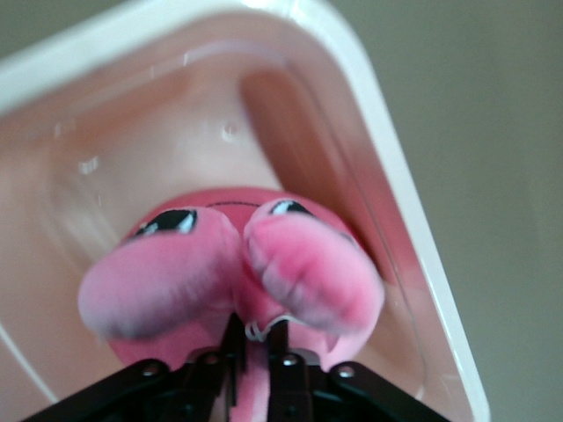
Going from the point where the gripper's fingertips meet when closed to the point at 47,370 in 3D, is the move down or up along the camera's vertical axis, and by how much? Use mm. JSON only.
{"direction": "down", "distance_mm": 40}

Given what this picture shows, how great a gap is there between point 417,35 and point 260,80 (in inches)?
5.63

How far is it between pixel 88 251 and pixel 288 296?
0.697ft

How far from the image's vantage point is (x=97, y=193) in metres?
0.263

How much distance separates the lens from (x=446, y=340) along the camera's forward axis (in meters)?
0.213

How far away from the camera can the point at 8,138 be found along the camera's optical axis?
0.654 ft

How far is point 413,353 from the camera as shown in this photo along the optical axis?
0.278m

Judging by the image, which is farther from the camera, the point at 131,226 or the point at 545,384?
the point at 545,384

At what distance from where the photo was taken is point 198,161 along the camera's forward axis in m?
0.275

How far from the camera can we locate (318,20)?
0.458 feet

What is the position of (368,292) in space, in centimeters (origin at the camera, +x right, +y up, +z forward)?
(3.5, -3.3, 14.0)

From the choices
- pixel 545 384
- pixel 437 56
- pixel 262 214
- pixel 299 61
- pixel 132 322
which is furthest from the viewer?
pixel 545 384

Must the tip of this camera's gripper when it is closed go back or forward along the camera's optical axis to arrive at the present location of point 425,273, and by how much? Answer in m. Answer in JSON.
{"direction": "forward", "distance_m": 0.029}

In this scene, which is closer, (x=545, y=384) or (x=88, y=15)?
(x=88, y=15)

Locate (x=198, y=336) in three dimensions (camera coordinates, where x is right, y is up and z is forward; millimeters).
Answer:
(-39, -57, 155)

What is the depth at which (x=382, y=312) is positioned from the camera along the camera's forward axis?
300 mm

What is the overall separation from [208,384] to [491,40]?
1.176 ft

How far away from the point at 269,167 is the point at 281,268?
17.3cm

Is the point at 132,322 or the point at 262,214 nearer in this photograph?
the point at 132,322

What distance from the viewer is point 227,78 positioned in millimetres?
264

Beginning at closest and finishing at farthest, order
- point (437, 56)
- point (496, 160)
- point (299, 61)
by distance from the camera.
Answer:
point (299, 61) < point (437, 56) < point (496, 160)

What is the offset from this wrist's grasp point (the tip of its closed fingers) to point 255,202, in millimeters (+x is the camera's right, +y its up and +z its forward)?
(-4, 65, 17)

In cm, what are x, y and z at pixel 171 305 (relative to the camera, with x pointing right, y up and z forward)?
(-4.0, -3.3, 12.1)

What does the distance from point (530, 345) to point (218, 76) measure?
1.564 feet

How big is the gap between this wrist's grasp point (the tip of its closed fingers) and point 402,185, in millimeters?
103

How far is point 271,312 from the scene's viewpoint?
134 mm

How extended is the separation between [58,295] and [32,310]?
0.024 meters
